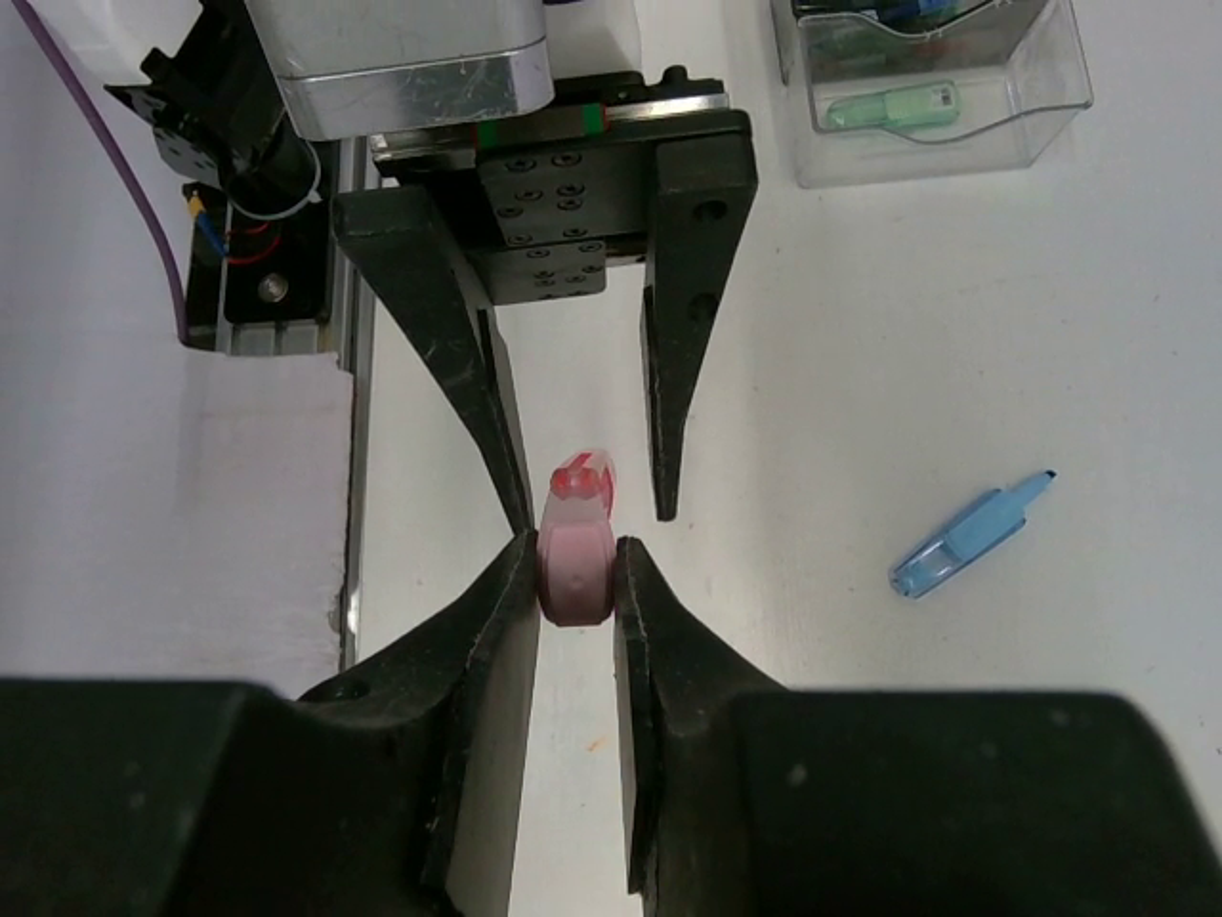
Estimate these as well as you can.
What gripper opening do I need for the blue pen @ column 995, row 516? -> Approx. 0.026 meters
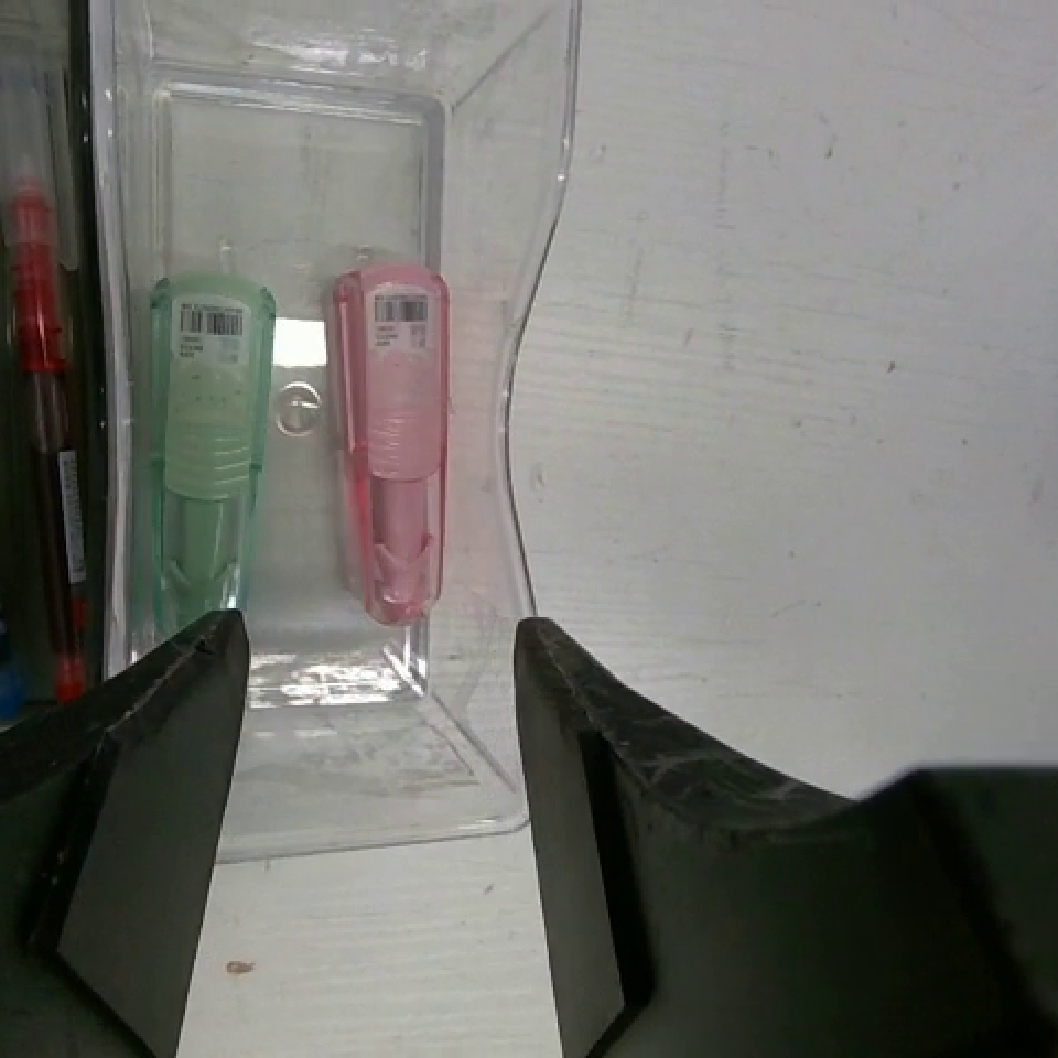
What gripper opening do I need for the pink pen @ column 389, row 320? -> Approx. 0.023 meters
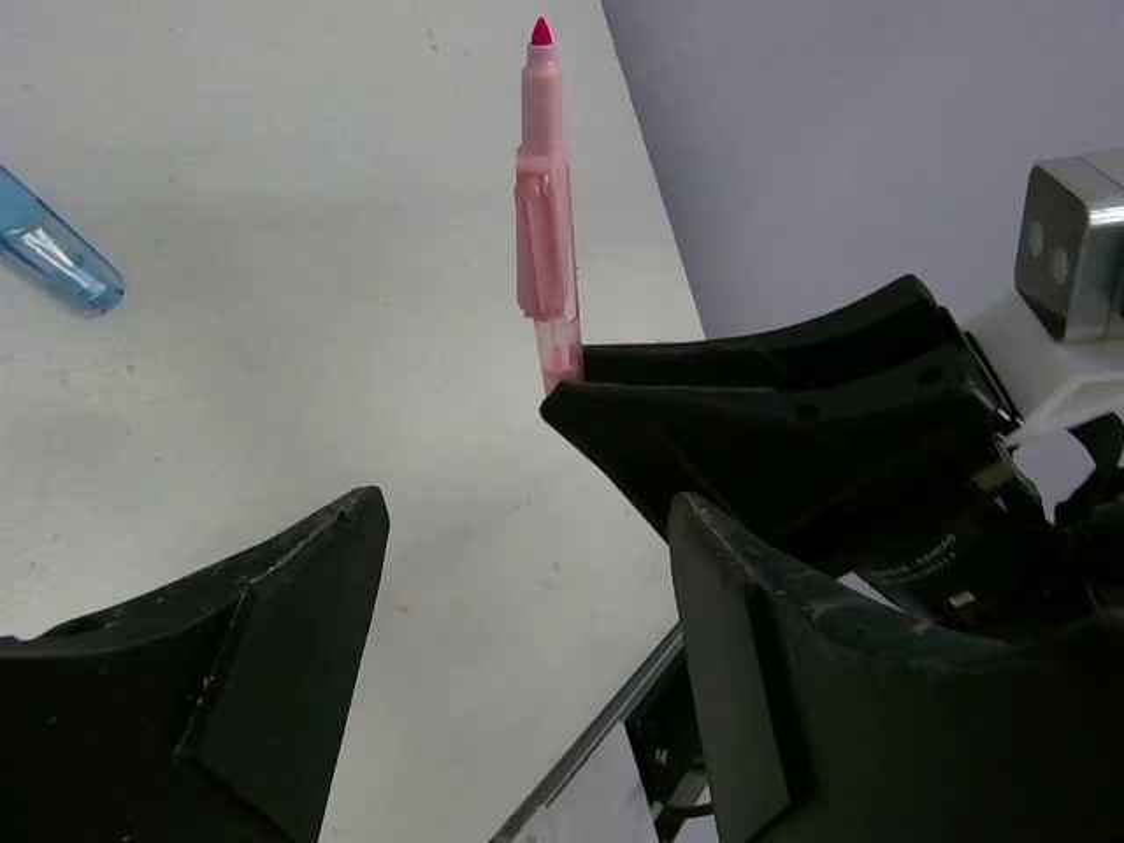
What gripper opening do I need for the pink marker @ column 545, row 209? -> Approx. 0.016 meters
